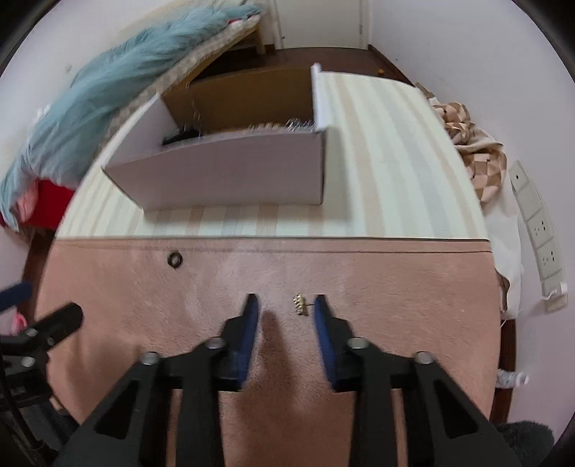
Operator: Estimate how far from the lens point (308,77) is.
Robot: 6.6 inches
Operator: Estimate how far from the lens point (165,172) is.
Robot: 5.5 inches
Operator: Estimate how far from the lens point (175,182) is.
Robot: 5.9 inches
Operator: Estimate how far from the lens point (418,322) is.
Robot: 4.8 inches
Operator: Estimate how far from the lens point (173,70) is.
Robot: 19.1 inches
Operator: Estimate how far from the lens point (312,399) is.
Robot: 4.4 inches
